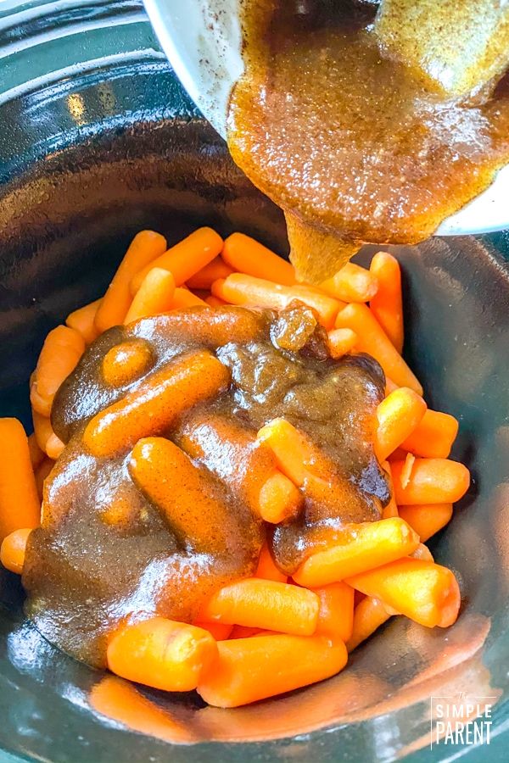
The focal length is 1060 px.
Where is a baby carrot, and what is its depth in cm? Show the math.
Location: (269, 667)
Endpoints: (198, 686), (345, 648)
Span in the image = sqrt((345 - 198)**2 + (686 - 648)**2) = 152 px
Actual span ~ 5.0 cm
Depth = focal length * actual span / span in the image = 1060 * 5.0 / 152 = 34.9 cm
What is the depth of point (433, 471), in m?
0.40
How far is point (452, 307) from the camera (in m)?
0.42
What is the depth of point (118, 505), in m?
0.37
